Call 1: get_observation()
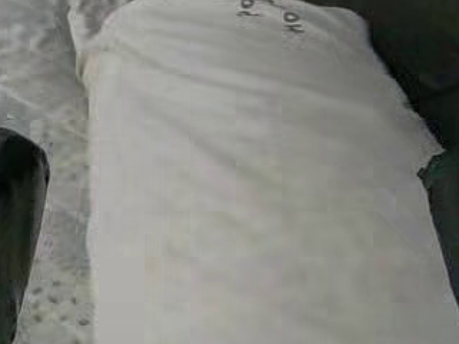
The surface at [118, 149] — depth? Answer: 47.8 cm
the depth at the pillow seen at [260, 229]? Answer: 38.3 cm
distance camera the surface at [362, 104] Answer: 48.0 cm
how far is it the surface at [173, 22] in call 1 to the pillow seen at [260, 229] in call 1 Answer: 29.9 cm
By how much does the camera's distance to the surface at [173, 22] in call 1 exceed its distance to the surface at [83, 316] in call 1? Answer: 9.9 cm
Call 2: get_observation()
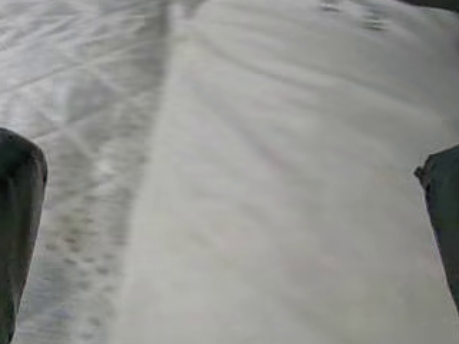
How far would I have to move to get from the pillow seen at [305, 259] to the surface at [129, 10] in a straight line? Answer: 63.3 cm
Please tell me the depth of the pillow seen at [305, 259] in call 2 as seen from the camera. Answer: 35.4 cm
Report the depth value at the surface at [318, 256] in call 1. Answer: 36.9 cm
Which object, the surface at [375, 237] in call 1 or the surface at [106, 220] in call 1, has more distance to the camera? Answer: the surface at [106, 220] in call 1
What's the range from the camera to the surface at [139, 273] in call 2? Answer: 39.7 cm
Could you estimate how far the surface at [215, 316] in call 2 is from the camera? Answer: 34.3 cm
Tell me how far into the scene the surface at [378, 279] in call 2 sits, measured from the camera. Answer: 34.4 cm
